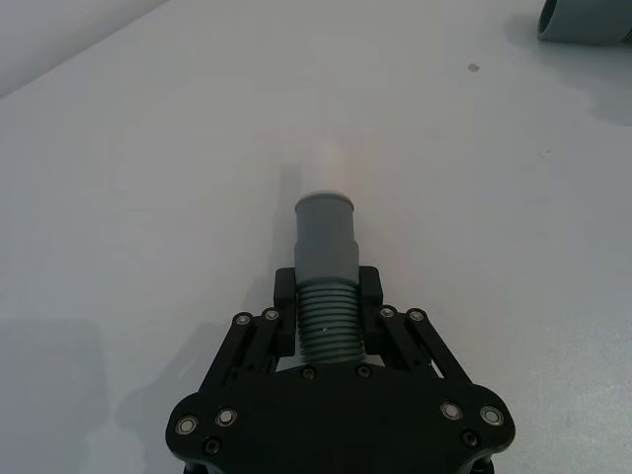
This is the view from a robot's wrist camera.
Distance of the surface at (210, 275) from the lens?
1. 84 mm 2. 40 mm 3. 176 mm 4. 372 mm
Answer: 3
So how far is the surface at (347, 258) from the surface at (165, 350)?
1. 85 mm 2. 51 mm
Answer: 1
distance camera the surface at (397, 242)
1. 173 mm 2. 1191 mm 3. 626 mm 4. 329 mm
Answer: 1
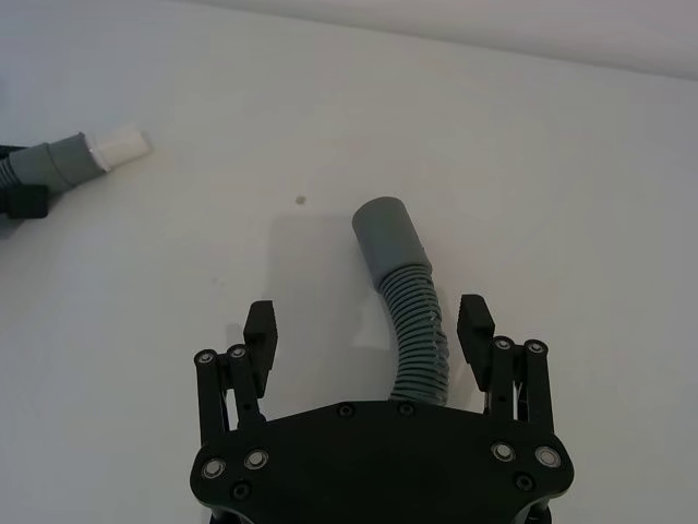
Distance of the surface at (647, 436) from the lens?
1. 88 mm 2. 346 mm 3. 689 mm 4. 174 mm
Answer: 4
So how far is the surface at (34, 18) from the surface at (317, 94)?
1. 150 mm 2. 91 mm 3. 413 mm 4. 249 mm
Answer: 4
distance camera the surface at (240, 157)
1. 254 mm 2. 74 mm 3. 137 mm
Answer: 1
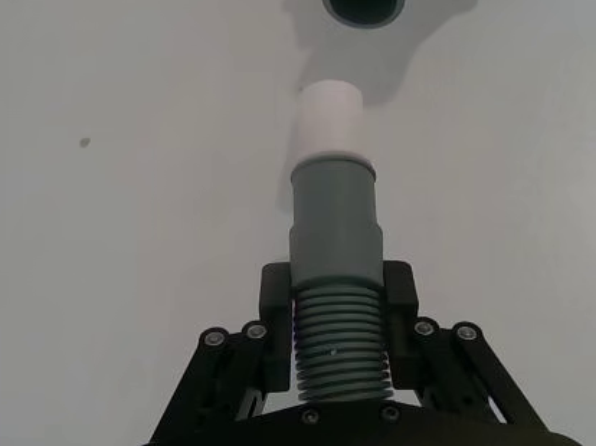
Distance of the surface at (472, 30) from the lens?
1. 290 mm 2. 519 mm
Answer: 1
So how far is the surface at (416, 440) from the surface at (364, 310)?
1. 139 mm 2. 36 mm 3. 56 mm 4. 88 mm
Answer: 3
distance camera the surface at (331, 289)
1. 151 mm 2. 313 mm
Answer: 1
